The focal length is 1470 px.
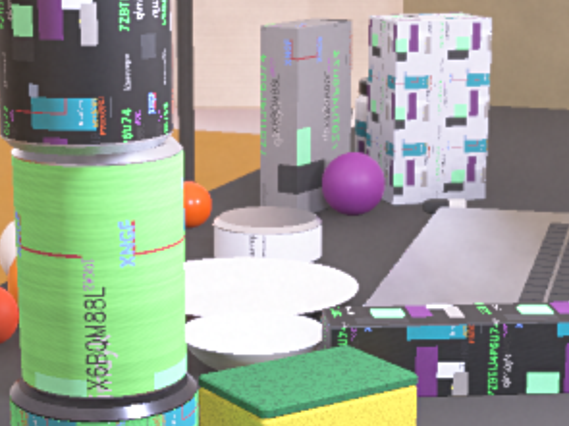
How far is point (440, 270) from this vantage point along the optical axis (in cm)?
108.8

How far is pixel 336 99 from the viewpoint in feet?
4.414

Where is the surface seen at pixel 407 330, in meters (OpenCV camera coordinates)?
(0.070, 0.067, 0.840)

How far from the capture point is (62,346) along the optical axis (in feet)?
2.041

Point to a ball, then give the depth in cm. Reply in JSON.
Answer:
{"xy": [353, 184], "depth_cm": 129.6}

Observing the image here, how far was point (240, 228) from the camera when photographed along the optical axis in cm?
112.8

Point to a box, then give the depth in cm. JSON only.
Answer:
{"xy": [303, 108], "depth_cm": 130.2}

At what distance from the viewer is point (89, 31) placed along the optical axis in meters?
0.587

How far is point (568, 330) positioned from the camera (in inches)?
33.45

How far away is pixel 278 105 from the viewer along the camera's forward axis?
130.5 cm

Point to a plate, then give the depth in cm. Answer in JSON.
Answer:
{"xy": [263, 286], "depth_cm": 107.0}

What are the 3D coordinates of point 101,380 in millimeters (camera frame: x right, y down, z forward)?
(-78, 72, 623)

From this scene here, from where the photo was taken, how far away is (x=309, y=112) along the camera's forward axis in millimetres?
1311
